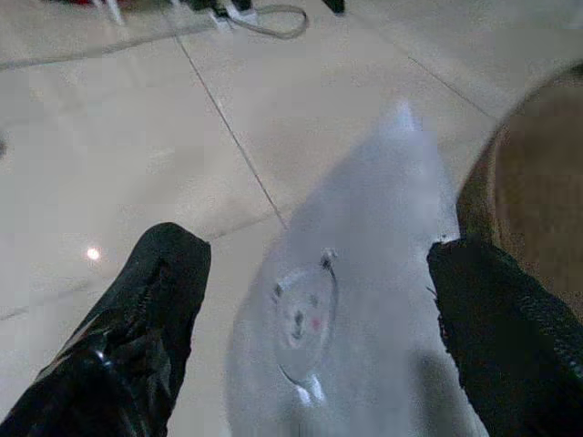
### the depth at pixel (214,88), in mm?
934

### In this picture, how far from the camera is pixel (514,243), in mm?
214

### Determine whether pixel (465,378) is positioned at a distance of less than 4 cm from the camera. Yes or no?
no

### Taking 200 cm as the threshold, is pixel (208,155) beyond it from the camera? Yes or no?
no

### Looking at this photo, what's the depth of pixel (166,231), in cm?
9.0

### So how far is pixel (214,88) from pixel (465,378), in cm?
95.2

